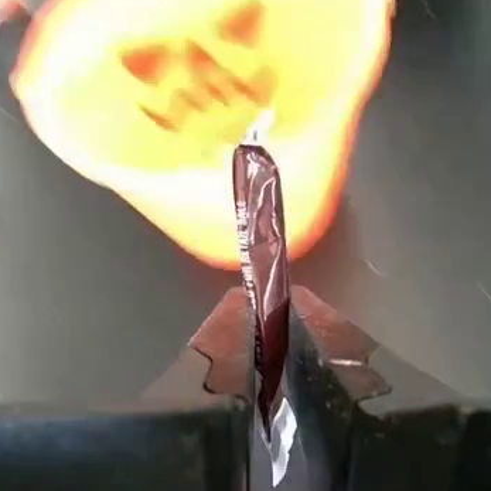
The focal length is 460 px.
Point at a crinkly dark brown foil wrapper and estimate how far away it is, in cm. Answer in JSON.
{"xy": [256, 176], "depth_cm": 10.3}
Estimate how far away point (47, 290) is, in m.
0.285
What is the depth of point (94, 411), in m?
0.036
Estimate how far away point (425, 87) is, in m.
0.289
